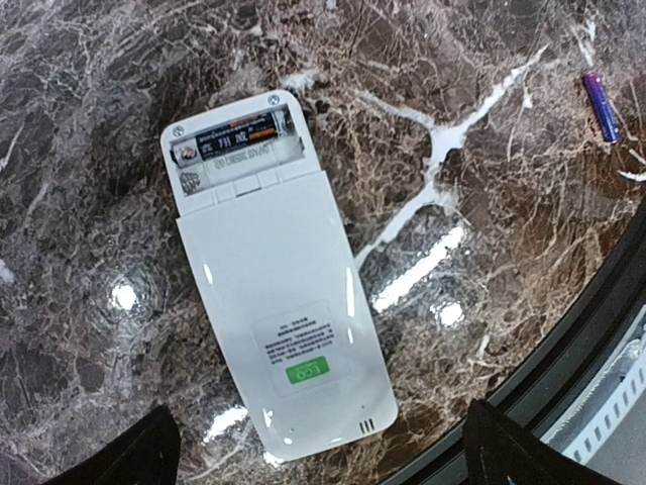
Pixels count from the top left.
Which side of the photo, top or bottom, should a crop start from so that the loose blue-purple battery @ (602, 104) disappears before the white remote control? Return JSON.
Answer: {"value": "top"}
To push the loose blue-purple battery @ (602, 104) off the nearer of the photo's left and right edges, which side of it do I poke, right or left? Return JSON.
Answer: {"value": "left"}
Scanning the photo from right to left, which object comes up first: the white remote control or the loose blue-purple battery @ (602, 104)? Return JSON.
Answer: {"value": "the loose blue-purple battery"}
Turn the image a quarter turn counterclockwise. Which of the loose blue-purple battery @ (602, 104) or the white remote control would then be further right? Return JSON.
Answer: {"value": "the white remote control"}
